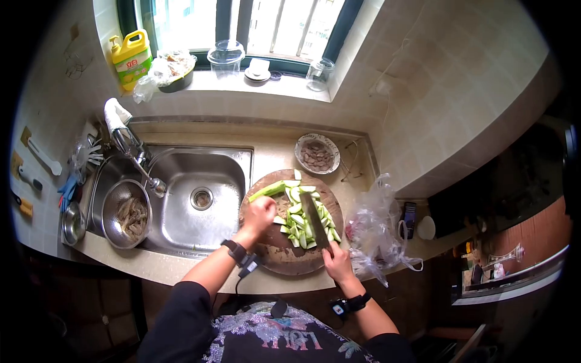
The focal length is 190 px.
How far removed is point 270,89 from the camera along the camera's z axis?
1.859ft

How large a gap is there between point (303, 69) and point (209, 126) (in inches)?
16.30

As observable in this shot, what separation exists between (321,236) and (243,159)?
1.370ft

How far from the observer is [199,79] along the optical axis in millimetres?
532

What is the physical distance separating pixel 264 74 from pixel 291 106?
15.4 cm

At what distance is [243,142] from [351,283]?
60.2 centimetres

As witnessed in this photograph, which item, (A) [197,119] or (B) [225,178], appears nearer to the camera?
(A) [197,119]

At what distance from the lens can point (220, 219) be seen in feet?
2.464

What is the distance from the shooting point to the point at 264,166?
67.1cm

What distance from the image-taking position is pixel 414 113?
49.7 cm

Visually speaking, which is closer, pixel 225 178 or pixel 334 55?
pixel 334 55

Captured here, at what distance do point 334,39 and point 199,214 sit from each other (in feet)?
2.884

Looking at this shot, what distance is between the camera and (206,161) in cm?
83.0

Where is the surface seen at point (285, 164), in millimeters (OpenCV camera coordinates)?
(-31, -31, 681)

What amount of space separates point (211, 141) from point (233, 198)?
274 mm

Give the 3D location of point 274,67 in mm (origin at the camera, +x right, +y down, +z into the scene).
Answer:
(-70, -375, 587)

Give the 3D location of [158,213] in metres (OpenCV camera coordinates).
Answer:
(-0.600, 0.180, 0.646)

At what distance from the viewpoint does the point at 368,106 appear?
587mm

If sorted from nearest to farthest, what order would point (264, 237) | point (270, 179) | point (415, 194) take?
point (264, 237) < point (270, 179) < point (415, 194)

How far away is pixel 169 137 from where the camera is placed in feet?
2.119

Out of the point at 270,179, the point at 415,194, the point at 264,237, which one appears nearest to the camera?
the point at 264,237

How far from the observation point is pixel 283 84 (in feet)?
1.956
